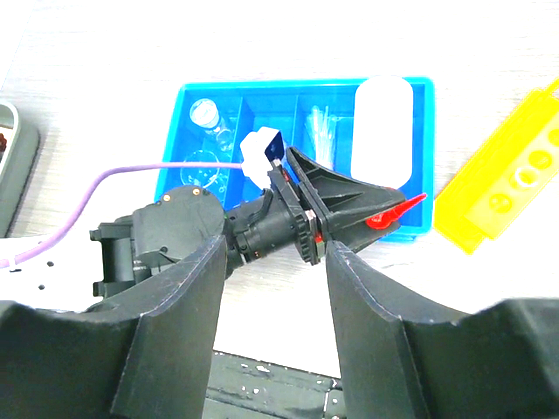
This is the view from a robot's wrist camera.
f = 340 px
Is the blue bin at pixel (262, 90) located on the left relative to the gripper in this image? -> Yes.
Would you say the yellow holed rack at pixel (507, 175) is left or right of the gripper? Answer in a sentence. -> The lateral correction needed for the yellow holed rack at pixel (507, 175) is to the right.
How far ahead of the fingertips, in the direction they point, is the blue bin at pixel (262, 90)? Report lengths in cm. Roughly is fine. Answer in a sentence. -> Measured along the approach axis, the fingertips are short of the blue bin at pixel (262, 90) by 34 centimetres.
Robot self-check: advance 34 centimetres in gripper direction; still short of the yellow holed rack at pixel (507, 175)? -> No.
